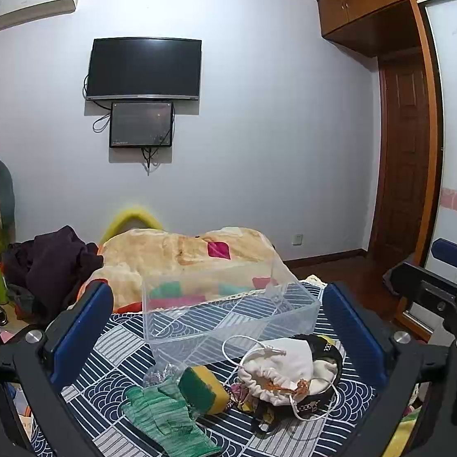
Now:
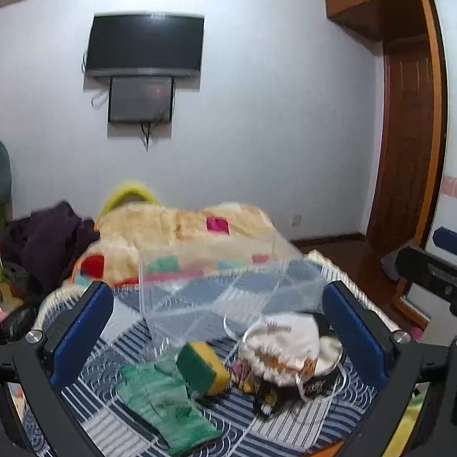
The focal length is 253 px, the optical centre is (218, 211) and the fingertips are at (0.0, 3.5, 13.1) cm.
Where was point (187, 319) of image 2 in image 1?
[188, 344]
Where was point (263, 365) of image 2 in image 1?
[259, 387]
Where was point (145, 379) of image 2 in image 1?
[149, 400]
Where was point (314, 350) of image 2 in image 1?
[307, 372]
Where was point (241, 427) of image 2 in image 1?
[240, 444]
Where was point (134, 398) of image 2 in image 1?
[139, 417]
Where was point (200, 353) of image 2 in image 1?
[201, 376]
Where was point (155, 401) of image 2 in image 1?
[159, 421]
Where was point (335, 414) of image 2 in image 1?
[330, 430]
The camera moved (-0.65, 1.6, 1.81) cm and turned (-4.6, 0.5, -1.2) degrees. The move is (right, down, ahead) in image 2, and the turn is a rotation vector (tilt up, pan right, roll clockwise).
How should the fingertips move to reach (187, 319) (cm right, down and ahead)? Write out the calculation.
Match in image 1: (188, 344)
Lens distortion: too large to triangulate
Depth by eye ≈ 28.8 cm
Right of the camera ≈ -3.8 cm
Down from the camera ≈ 13.2 cm
From the fingertips = (right, down, depth) − fingertips = (-3.8, 13.2, 28.8) − (0.0, 3.5, 13.1) = (-3.8, 9.7, 15.7) cm
Would the fingertips close on that exact spot? no
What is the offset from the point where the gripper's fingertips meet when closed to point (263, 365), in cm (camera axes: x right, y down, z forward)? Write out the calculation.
Match in image 1: (259, 387)
Lens distortion: too large to triangulate
Depth by eye ≈ 22.0 cm
Right of the camera ≈ 4.6 cm
Down from the camera ≈ 15.6 cm
From the fingertips = (right, down, depth) − fingertips = (4.6, 15.6, 22.0) − (0.0, 3.5, 13.1) = (4.6, 12.1, 8.9) cm
Would the fingertips close on that exact spot? no
